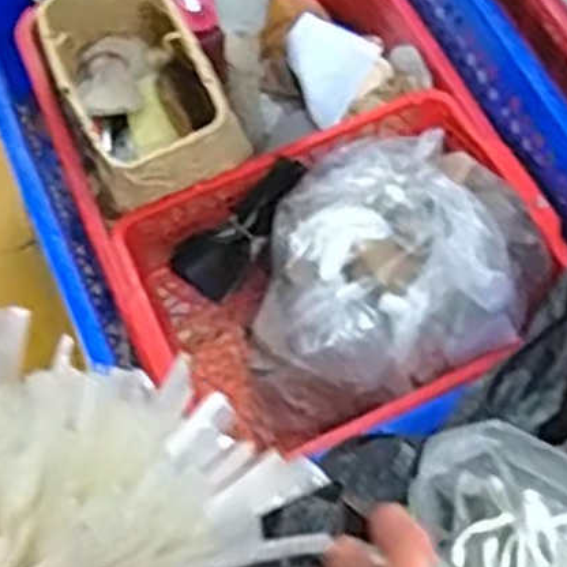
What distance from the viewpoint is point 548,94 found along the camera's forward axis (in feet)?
3.362

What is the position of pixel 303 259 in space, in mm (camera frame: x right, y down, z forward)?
(19, -23, 1027)

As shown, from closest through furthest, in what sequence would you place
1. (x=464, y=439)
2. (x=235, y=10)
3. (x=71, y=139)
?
1. (x=464, y=439)
2. (x=235, y=10)
3. (x=71, y=139)

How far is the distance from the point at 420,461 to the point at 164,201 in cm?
48.4

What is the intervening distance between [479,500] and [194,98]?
0.613 metres

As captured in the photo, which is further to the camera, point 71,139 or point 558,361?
point 71,139

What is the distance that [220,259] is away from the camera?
3.721 feet

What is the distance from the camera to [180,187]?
3.555ft

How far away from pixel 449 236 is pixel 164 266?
1.078 ft

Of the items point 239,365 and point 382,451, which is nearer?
point 382,451

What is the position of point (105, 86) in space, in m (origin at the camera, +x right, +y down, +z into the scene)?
(-0.199, -0.220, 1.169)

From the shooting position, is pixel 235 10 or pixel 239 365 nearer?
pixel 235 10

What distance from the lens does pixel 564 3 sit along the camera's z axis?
1.001m

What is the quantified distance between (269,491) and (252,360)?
69.4 cm

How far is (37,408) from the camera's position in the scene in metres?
0.312

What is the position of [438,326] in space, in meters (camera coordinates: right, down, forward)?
(0.141, 0.038, 0.990)

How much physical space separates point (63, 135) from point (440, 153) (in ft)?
1.278

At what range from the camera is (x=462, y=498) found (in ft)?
2.224

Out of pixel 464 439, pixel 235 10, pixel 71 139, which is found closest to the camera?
pixel 464 439

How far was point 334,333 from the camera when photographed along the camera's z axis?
101.3 cm

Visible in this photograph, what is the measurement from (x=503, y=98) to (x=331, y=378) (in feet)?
1.083

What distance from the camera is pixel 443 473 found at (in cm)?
67.5

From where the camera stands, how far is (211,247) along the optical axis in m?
1.135
